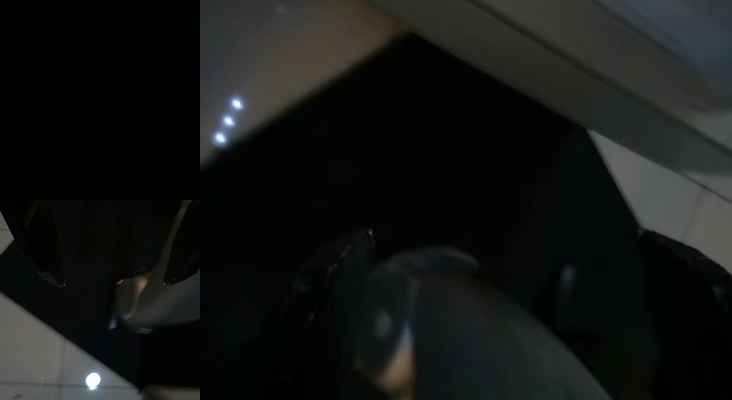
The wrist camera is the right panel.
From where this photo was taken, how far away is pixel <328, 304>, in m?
about 0.077 m
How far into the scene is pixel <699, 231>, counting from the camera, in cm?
about 87.2 cm
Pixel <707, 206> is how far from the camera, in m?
about 0.878 m
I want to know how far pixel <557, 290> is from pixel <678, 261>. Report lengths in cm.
about 64.8 cm
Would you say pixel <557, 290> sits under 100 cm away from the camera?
yes
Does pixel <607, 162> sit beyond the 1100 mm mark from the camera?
no
